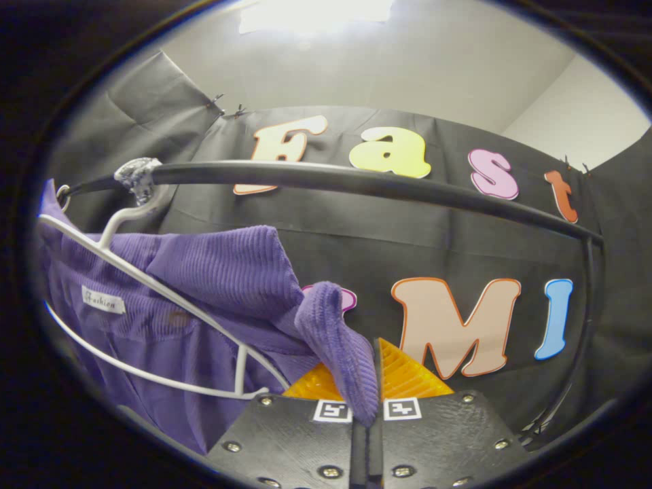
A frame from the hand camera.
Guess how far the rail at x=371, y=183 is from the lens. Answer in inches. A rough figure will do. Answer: 5 inches
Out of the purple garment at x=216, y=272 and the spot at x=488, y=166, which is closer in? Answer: The purple garment at x=216, y=272
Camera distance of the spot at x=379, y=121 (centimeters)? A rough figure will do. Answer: 65 centimeters
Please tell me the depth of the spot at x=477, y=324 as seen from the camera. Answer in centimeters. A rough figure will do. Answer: 36 centimeters
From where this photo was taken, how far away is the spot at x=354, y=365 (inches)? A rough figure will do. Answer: 3 inches
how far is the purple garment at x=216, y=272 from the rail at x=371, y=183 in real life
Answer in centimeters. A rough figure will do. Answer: 11 centimeters
